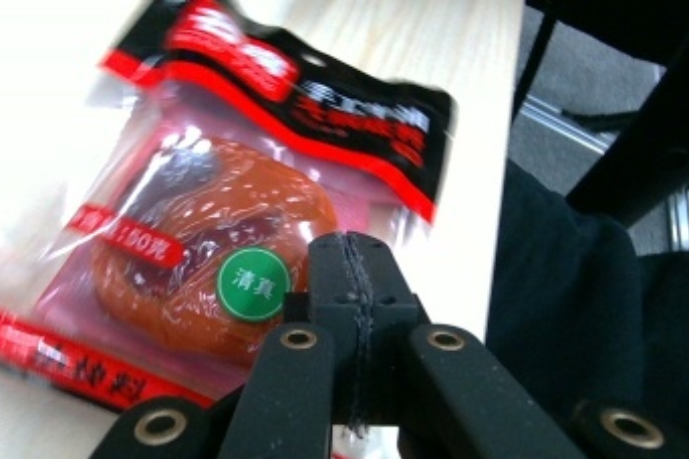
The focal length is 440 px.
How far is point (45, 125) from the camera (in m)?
0.134
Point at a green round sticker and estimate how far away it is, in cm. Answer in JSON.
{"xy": [254, 280], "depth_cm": 10.7}
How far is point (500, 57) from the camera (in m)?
0.207
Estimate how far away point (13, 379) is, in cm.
10.3
